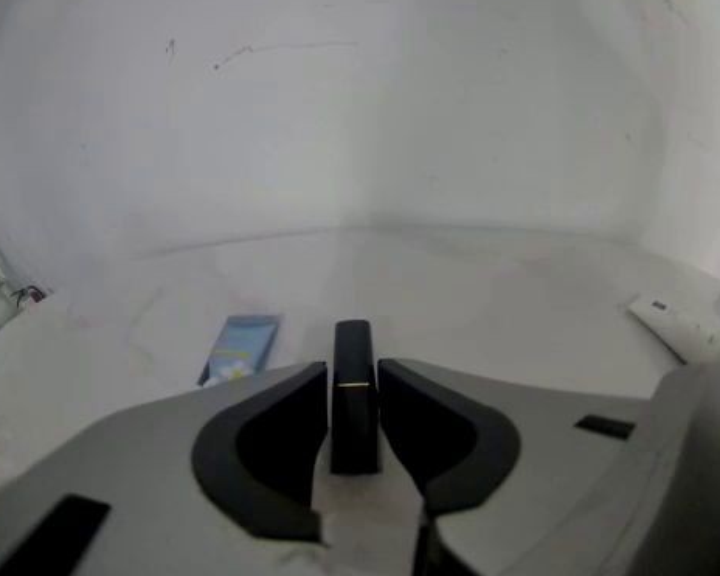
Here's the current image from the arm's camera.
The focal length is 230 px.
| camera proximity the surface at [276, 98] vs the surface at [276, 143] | The surface at [276, 98]. |
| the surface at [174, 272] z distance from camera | 18.2 centimetres. |
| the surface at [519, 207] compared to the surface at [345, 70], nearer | The surface at [345, 70]. |
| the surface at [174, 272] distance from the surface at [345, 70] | 23.8 centimetres. |
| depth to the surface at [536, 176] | 19.0 centimetres. |
